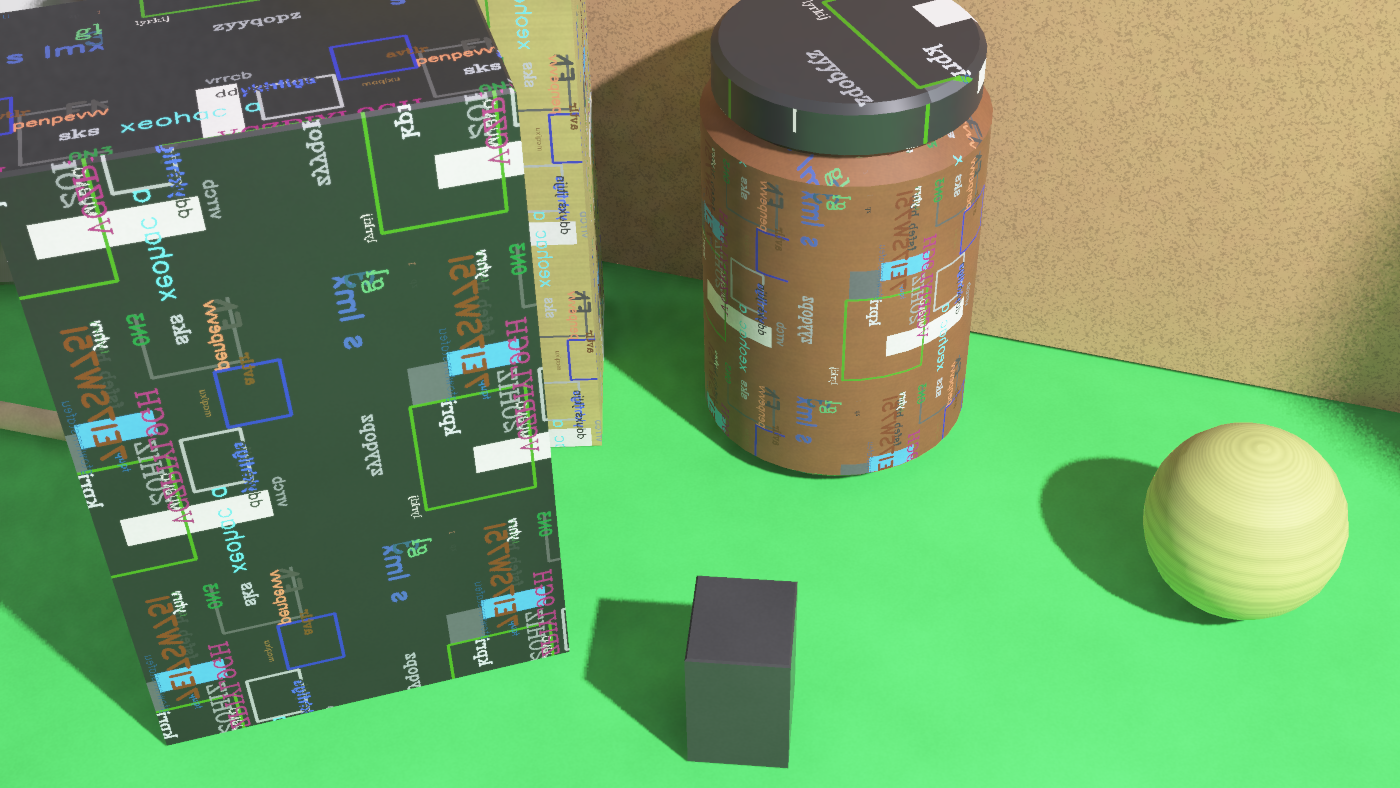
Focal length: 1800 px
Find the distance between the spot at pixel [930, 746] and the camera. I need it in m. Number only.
0.428
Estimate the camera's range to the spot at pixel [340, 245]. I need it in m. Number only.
0.356
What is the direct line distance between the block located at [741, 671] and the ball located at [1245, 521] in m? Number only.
0.126
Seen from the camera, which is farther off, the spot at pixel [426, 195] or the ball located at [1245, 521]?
ball located at [1245, 521]
